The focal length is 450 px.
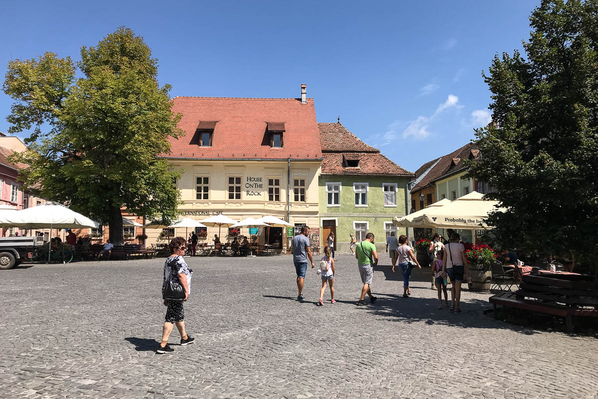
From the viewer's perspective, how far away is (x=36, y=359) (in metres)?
5.85

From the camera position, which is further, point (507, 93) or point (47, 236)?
point (47, 236)

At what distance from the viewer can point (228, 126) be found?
38.1 metres

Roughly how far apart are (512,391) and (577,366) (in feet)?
5.17

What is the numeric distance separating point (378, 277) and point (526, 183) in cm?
929

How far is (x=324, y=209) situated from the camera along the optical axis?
3653 centimetres

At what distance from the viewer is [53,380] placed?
506 centimetres

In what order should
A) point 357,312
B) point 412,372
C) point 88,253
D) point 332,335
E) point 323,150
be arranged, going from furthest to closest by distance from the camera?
1. point 323,150
2. point 88,253
3. point 357,312
4. point 332,335
5. point 412,372

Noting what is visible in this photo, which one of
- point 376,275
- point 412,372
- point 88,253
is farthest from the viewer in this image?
point 88,253

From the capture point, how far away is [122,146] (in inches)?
968

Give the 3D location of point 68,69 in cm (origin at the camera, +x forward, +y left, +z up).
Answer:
(2711, 1387, 780)

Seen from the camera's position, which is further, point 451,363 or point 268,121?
point 268,121

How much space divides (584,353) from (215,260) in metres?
20.8

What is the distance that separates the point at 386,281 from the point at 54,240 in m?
19.4

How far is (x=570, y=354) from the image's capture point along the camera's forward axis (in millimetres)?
6293

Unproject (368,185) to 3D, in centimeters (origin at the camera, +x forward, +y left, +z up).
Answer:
(3697, -569, 116)

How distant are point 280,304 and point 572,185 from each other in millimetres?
6286

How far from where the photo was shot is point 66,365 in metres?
5.61

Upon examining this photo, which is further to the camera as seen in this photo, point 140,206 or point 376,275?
point 140,206

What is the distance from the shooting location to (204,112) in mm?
39312

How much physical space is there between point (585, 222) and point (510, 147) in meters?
1.70

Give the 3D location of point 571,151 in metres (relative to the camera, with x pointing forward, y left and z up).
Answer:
(7.64, -4.61, 0.81)

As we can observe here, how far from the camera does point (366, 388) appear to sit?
16.0ft
